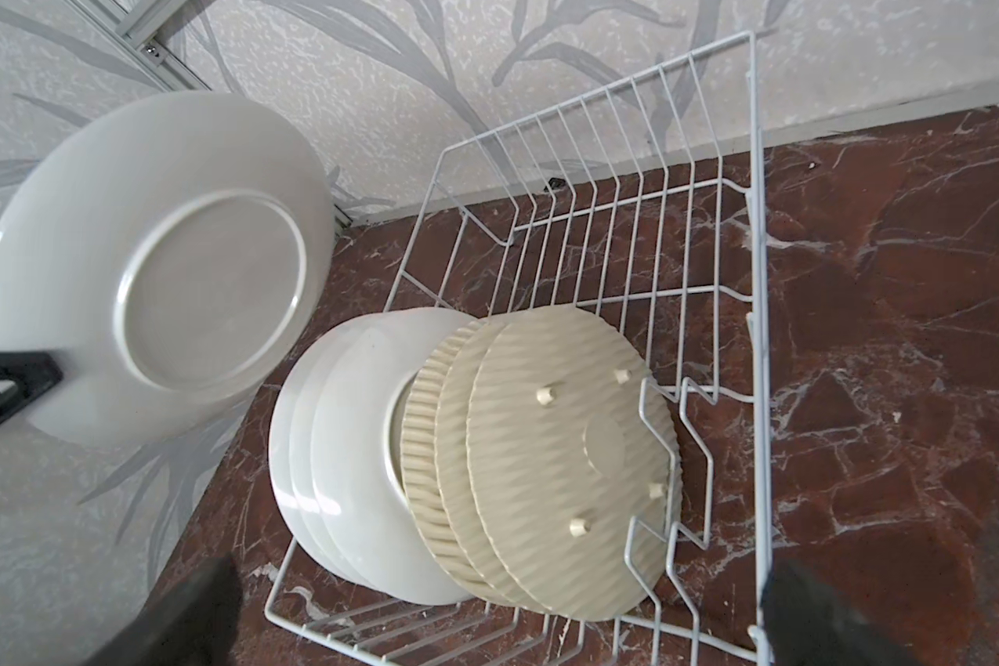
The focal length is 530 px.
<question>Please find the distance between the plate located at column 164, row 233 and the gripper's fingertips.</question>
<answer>Looks like 234mm.</answer>
